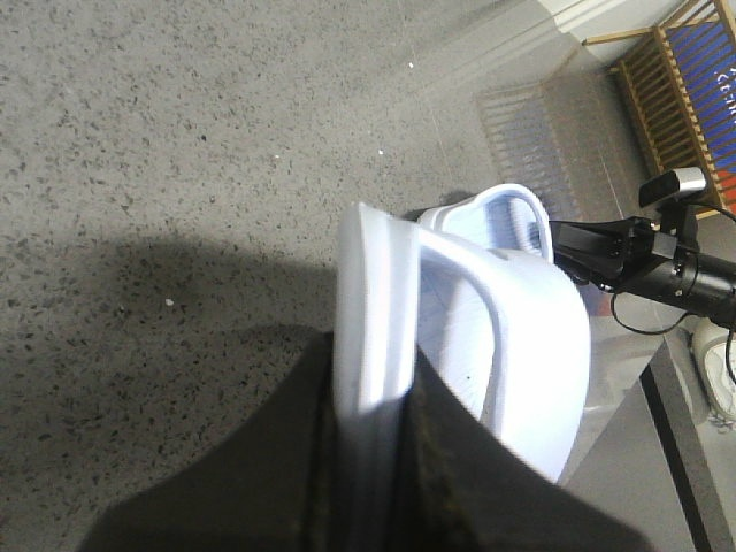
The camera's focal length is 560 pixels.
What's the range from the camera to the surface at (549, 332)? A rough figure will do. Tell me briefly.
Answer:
Roughly 17 cm from the viewpoint.
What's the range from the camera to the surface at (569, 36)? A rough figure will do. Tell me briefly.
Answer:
Roughly 117 cm from the viewpoint.
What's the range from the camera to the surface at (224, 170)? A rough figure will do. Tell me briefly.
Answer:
Roughly 27 cm from the viewpoint.
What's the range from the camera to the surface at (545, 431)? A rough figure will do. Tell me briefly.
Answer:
Roughly 17 cm from the viewpoint.
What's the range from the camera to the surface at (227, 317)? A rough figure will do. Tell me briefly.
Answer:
Roughly 24 cm from the viewpoint.
